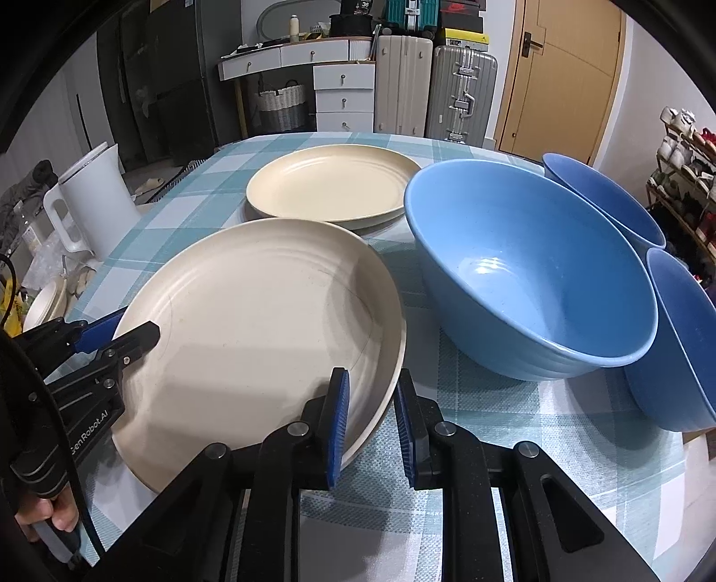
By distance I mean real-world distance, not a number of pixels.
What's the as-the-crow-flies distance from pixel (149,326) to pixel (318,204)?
~22.0 centimeters

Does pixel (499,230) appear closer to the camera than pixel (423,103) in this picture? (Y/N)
Y

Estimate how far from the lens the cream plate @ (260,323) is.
~17.1 centimeters

